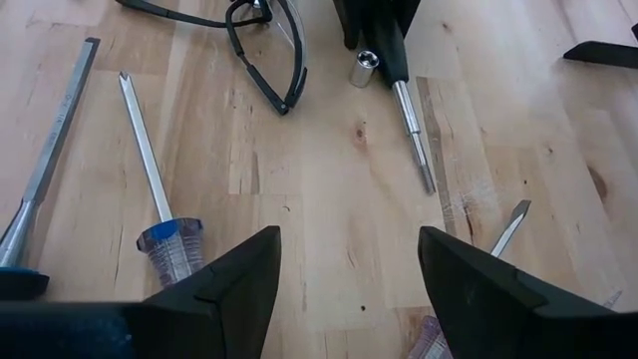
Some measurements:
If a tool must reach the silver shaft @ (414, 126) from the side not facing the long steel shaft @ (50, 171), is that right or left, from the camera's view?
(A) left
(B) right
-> B
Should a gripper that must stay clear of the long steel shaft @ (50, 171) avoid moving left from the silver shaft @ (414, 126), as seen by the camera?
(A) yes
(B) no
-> A
